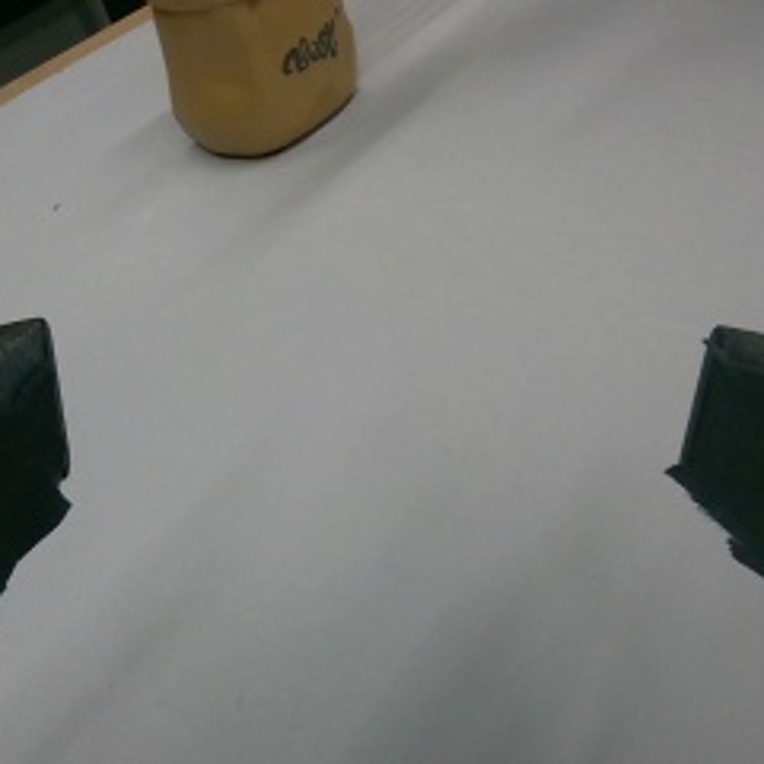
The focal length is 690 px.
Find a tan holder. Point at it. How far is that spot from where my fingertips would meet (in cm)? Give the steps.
Where the fingertips would meet: at (387, 421), depth ≈ 11.2 cm
Tan holder: at (262, 55), depth ≈ 26.1 cm
Forward = object depth - fingertip depth = 26.1 - 11.2 = 14.9 cm
Right of the fingertips ≈ -3.3 cm
Down from the fingertips ≈ -13.0 cm
Straight-line distance = √(forward² + right² + down²) = √(14.9² + (-3.3)² + (-13.0)²) = 20.0 cm
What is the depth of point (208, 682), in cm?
14.0
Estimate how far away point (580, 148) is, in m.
0.247
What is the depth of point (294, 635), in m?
0.143
